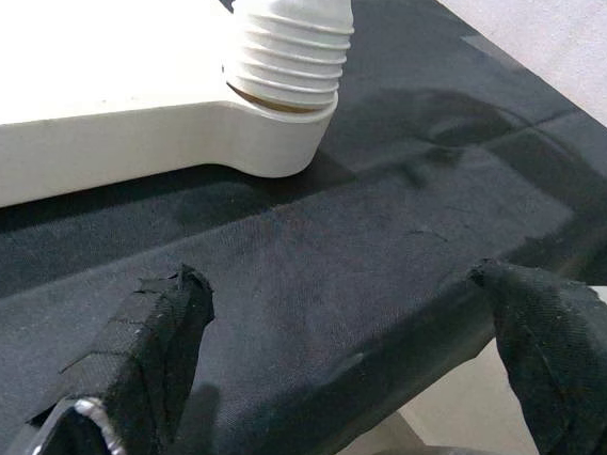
Operator: From where this photo was taken, how far away is the spot at (147, 364)? In mm, please. Leave out the unit.
Robot: 70
Operator: How far off is the spot at (514, 359) from whoever took this picture? In mm, please. Leave out the unit.
Robot: 88
Operator: Say which is more distant from the camera: the spot at (284, 249) or the spot at (431, 241).
Robot: spot at (431, 241)
Operator: How far is the spot at (411, 137) from me, looking through this camera? In mm, please. Leave out the unit.
Robot: 298
Operator: What's the camera depth reading for the spot at (276, 423)? In mm, please. Leave out the unit.
Robot: 150
Operator: Kindly provide the distance between the spot at (284, 249) and the spot at (305, 279). In mm, please. Leave out the unit.
Robot: 18
